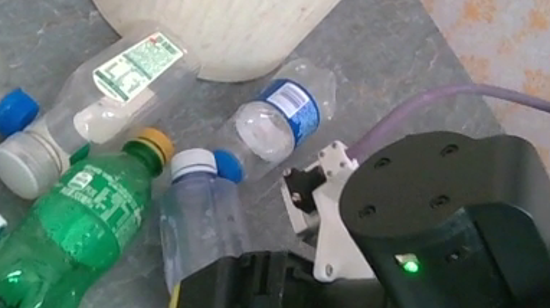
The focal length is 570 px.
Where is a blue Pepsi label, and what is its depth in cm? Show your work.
Pixel: (285, 94)
Opposite edges: (274, 83), (313, 132)
Apparent size = sqrt((313 - 274)**2 + (132 - 83)**2) = 63 px
Physical size ~ 5.3 cm
Depth = focal length * physical size / apparent size = 570 * 5.3 / 63 = 48.0 cm
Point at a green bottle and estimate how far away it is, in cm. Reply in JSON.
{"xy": [36, 274], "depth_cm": 30.1}
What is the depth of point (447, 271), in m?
0.19
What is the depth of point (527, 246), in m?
0.18
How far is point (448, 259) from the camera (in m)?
0.19
